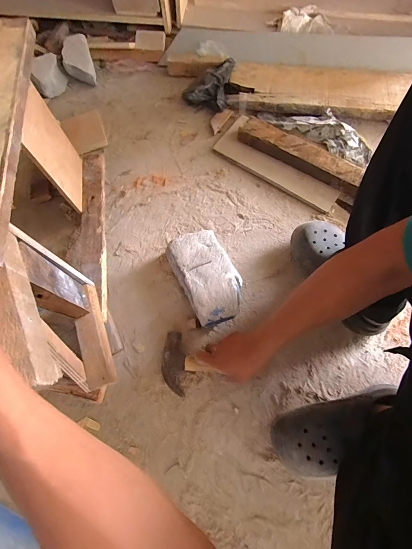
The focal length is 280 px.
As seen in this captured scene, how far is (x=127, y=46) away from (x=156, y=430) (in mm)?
1100

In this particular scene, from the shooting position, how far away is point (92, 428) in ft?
1.839

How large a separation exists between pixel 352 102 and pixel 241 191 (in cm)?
40.5

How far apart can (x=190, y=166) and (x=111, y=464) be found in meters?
0.711

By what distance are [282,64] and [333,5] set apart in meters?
0.302

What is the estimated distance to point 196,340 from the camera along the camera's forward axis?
0.613 metres

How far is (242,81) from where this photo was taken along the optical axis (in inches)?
33.69

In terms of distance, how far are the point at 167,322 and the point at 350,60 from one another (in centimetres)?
93.7

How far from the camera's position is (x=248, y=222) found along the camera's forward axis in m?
0.706

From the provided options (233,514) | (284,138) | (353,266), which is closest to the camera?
(353,266)

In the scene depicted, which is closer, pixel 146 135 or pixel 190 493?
pixel 190 493

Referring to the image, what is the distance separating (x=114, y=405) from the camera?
1.878ft

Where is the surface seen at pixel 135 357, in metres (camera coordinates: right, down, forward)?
(-0.150, 0.176, 0.597)

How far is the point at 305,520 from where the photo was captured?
1.608 ft

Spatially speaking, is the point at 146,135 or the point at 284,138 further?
the point at 146,135

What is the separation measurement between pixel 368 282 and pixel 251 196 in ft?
1.571

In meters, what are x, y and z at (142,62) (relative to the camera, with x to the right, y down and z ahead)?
(-0.207, -0.689, 0.912)

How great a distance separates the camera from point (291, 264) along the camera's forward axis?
2.171ft

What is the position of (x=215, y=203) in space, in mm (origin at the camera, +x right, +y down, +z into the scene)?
(25, -184, 730)

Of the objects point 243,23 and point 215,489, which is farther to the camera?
point 243,23

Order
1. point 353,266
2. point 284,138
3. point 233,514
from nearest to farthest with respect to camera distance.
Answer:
1. point 353,266
2. point 233,514
3. point 284,138

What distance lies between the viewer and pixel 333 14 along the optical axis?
902mm

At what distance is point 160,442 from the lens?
54.0cm
